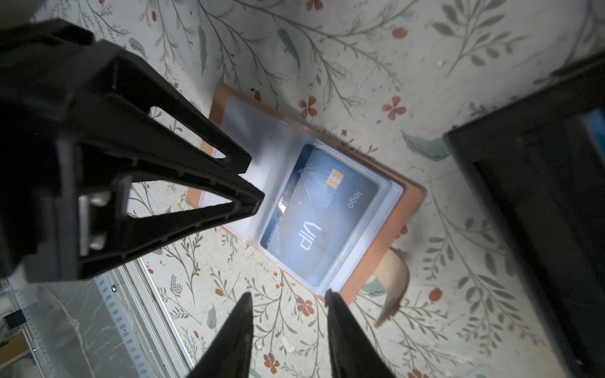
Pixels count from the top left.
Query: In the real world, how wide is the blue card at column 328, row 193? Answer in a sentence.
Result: To fit around the blue card at column 328, row 193, the fingers should spread 5.4 centimeters.
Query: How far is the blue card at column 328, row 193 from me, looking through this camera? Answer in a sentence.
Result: The z-distance from the camera to the blue card at column 328, row 193 is 14.2 centimeters.
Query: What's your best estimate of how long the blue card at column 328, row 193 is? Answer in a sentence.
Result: The estimate for the length of the blue card at column 328, row 193 is 8.5 centimeters.
